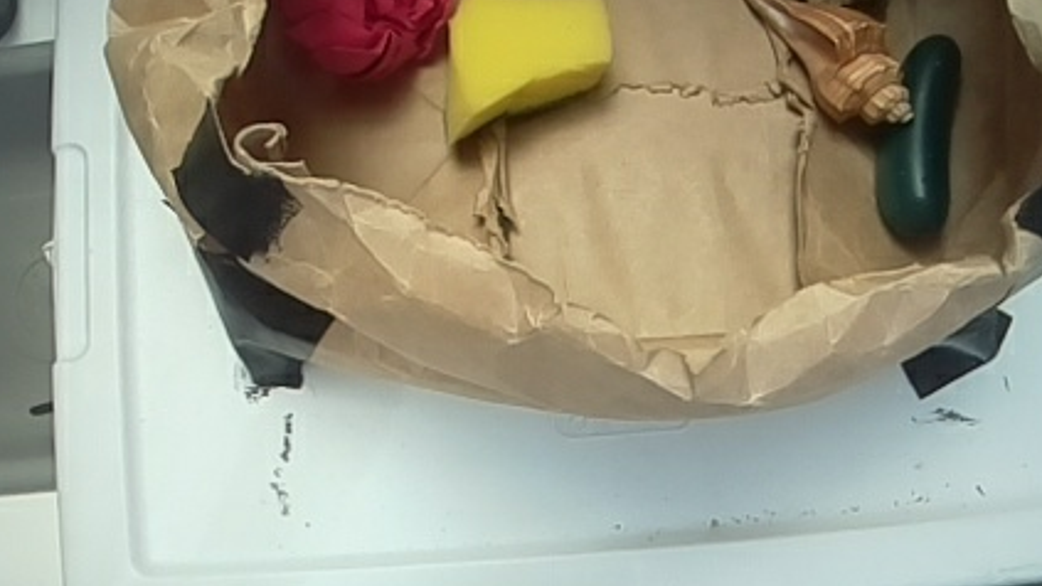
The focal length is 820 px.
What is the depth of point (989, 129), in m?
0.277
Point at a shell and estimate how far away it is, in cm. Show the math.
Position in the image: (838, 43)
Opposite edges: (799, 62), (866, 15)
Span in the image = sqrt((866 - 799)**2 + (62 - 15)**2) = 82 px
Real span ~ 2.7 cm
Depth = focal length * real span / span in the image = 820 * 2.7 / 82 = 27.0 cm
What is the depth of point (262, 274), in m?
0.188
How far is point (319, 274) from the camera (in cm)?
17.9
